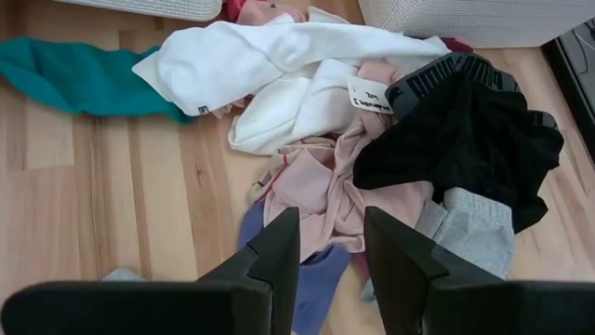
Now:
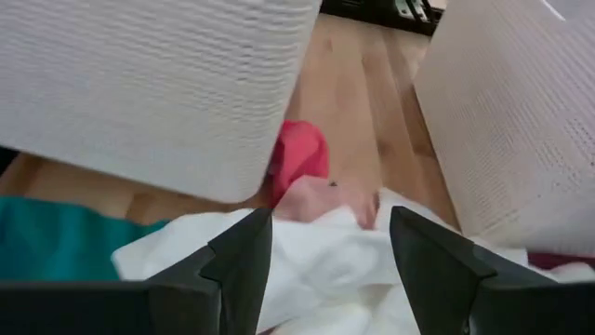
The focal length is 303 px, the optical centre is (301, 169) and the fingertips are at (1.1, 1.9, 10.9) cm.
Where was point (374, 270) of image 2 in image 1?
[309, 50]
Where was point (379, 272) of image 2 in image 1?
[312, 52]
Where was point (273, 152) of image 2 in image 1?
out of view
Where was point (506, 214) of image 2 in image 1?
[392, 9]
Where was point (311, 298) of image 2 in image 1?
[275, 71]
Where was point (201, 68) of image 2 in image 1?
out of view
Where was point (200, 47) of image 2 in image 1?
out of view
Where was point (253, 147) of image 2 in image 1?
out of view
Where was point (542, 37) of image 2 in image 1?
out of view
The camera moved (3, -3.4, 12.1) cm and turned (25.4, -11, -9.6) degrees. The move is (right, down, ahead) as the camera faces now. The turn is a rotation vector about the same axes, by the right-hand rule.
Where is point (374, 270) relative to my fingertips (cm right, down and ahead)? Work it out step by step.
Match in image 1: (309, 50)
Lens distortion: small
Without the rotation = (309, 50) rotated by (-25.4, 11, 9.6) degrees = (374, 196)
Disparity in y = 196 - 270 = -74 px
Pixels from centre = 196 - 169 = 27 px
Depth = (focal length * move down - pixels from centre * move ahead) / disparity = (303 * (-3.4) - 27 * 12.1) / (-74) = (-1030.2 - 326.7) / (-74) = -1356.9 / (-74) = 18.3 cm
Right of the camera = (x - centre x) * depth / focal length = (374 - 301) * 18.3 / 303 = 4.4 cm
Down from the camera = (y - centre y) * depth / focal length = (270 - 169) * 18.3 / 303 = 6.1 cm
Offset = (right, down, depth) - fingertips = (4.4, 6.1, 18.3) - (1.1, 1.9, 10.9) = (3.3, 4.2, 7.4) cm
Between the fingers? no
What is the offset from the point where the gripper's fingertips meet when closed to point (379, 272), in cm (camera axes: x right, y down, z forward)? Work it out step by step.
Match in image 1: (312, 52)
Lens distortion: small
Without the rotation = (312, 52) rotated by (-25.4, 11, 9.6) degrees = (377, 198)
Disparity in y = 198 - 272 = -74 px
Pixels from centre = 198 - 169 = 29 px
Depth = (focal length * move down - pixels from centre * move ahead) / disparity = (303 * (-3.4) - 29 * 12.1) / (-74) = (-1030.2 - 350.9) / (-74) = -1381.1 / (-74) = 18.7 cm
Right of the camera = (x - centre x) * depth / focal length = (379 - 301) * 18.7 / 303 = 4.8 cm
Down from the camera = (y - centre y) * depth / focal length = (272 - 169) * 18.7 / 303 = 6.4 cm
Offset = (right, down, depth) - fingertips = (4.8, 6.4, 18.7) - (1.1, 1.9, 10.9) = (3.7, 4.5, 7.8) cm
Between the fingers? no
